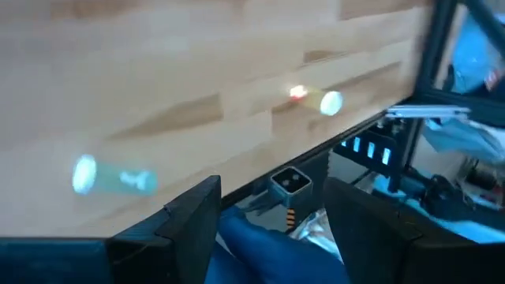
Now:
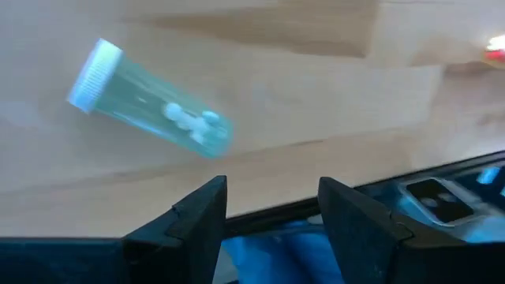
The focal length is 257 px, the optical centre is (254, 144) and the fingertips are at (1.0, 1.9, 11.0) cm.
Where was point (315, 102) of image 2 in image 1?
[203, 150]
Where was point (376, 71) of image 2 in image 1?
[232, 124]
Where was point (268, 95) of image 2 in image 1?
[175, 156]
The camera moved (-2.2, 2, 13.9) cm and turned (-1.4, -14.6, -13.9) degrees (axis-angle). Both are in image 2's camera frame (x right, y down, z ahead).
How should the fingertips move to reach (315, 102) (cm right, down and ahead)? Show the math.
In image 1: (203, 150)
Lens distortion: small
With the camera's turn undone = (203, 150) rotated by (1.4, 14.6, 13.9) degrees = (269, 139)
Disparity in x = 269 - 315 = -46 px
Pixels from centre = 269 - 254 = 15 px
Depth = (focal length * move right - pixels from centre * move ahead) / disparity = (257 * (-2.2) - 15 * 13.9) / (-46) = (-565.4 - 208.5) / (-46) = -773.9 / (-46) = 16.8 cm
Right of the camera = (x - centre x) * depth / focal length = (315 - 254) * 16.8 / 257 = 4.0 cm
Down from the camera = (y - centre y) * depth / focal length = (102 - 144) * 16.8 / 257 = -2.7 cm
From the fingertips = (right, down, depth) - fingertips = (4.0, -2.7, 16.8) - (1.0, 1.9, 11.0) = (3.0, -4.6, 5.8) cm
Between the fingers? no
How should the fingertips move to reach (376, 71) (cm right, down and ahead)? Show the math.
In image 1: (232, 124)
Lens distortion: small
With the camera's turn undone = (232, 124) rotated by (1.4, 14.6, 13.9) degrees = (304, 121)
Disparity in x = 304 - 376 = -72 px
Pixels from centre = 304 - 254 = 50 px
Depth = (focal length * move right - pixels from centre * move ahead) / disparity = (257 * (-2.2) - 50 * 13.9) / (-72) = (-565.4 - 695) / (-72) = -1260.4 / (-72) = 17.5 cm
Right of the camera = (x - centre x) * depth / focal length = (376 - 254) * 17.5 / 257 = 8.3 cm
Down from the camera = (y - centre y) * depth / focal length = (71 - 144) * 17.5 / 257 = -5.0 cm
From the fingertips = (right, down, depth) - fingertips = (8.3, -5.0, 17.5) - (1.0, 1.9, 11.0) = (7.3, -6.9, 6.5) cm
Between the fingers? no
